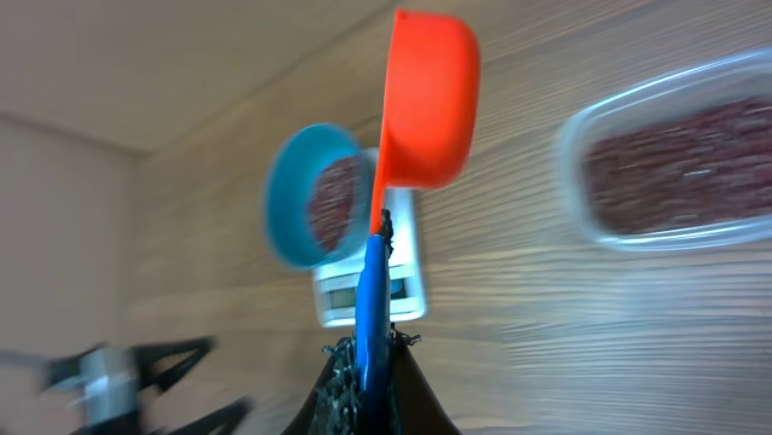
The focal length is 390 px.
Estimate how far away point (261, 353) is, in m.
0.616
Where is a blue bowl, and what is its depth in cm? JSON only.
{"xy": [320, 144], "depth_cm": 48.3}
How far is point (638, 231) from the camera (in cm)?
29.9
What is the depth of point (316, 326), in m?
0.550
